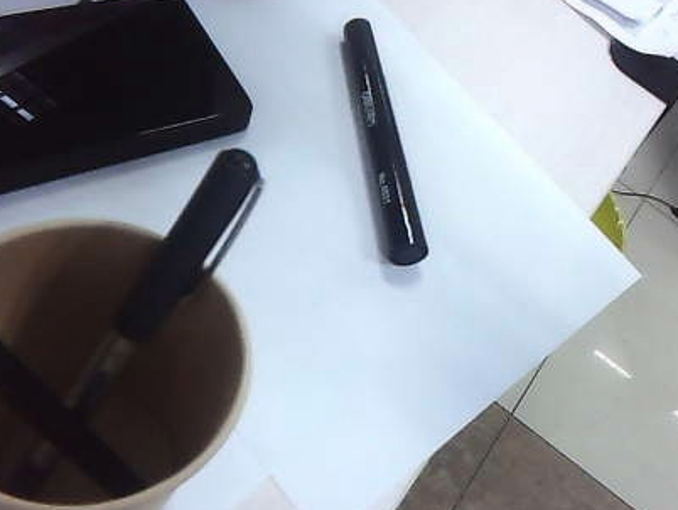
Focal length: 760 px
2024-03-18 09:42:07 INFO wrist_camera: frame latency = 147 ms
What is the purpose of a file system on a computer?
A file system organises how data is stored on and retrieved from a storage device.
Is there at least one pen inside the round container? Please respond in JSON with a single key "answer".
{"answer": "yes"}
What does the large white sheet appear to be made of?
The large white sheet appears to be made of paper.
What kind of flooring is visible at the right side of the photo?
Glossy, light-coloured tiles
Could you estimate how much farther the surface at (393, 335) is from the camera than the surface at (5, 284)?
About 115 millimeters
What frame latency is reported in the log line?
The reported frame latency is 147 ms.
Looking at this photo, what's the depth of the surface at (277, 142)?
About 354 millimeters
